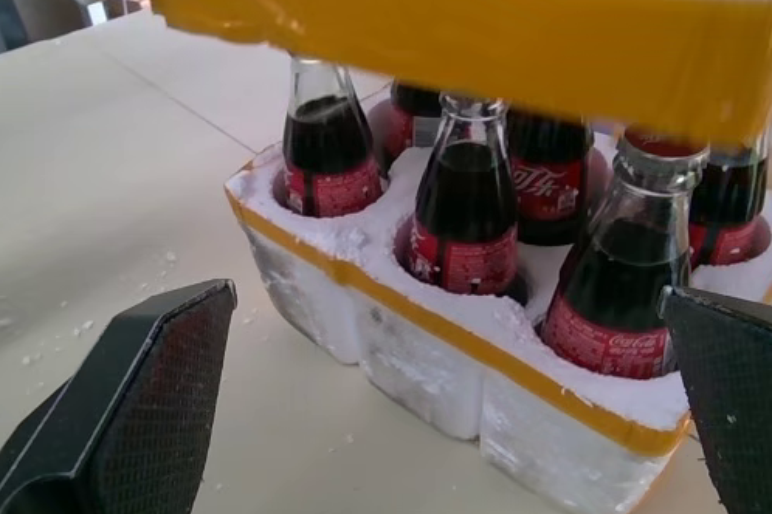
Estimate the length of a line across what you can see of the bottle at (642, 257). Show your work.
True span: about 4.0 cm
Opposite edges: (579, 240), (688, 270)
Apparent span = sqrt((688 - 579)^2 + (270 - 240)^2) = 113 px
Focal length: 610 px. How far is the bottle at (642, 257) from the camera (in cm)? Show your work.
Depth = focal length * true span / apparent span = 610 * 4.0 / 113 = 21.6 cm
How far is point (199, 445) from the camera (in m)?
0.083
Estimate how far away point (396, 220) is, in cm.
30.3
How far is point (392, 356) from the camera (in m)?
0.305
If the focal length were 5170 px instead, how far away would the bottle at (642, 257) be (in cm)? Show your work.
Depth = focal length * true span / apparent span = 5170 * 4.0 / 113 = 183.0 cm
